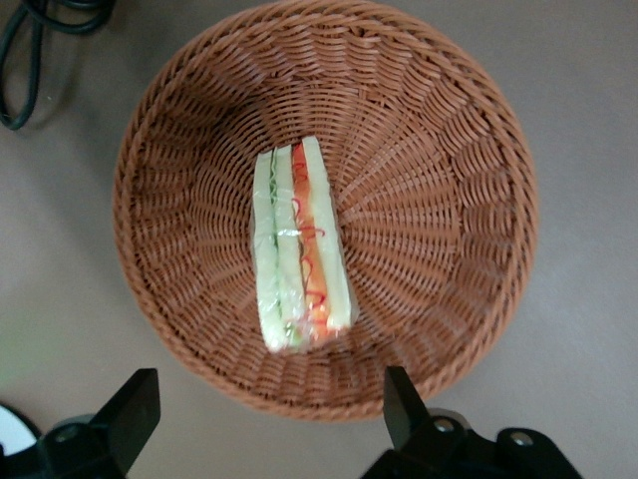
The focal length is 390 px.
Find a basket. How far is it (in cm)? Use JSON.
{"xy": [469, 179], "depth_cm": 27.0}
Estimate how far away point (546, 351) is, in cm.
30.9
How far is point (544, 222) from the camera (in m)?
0.289
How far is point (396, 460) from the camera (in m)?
0.083
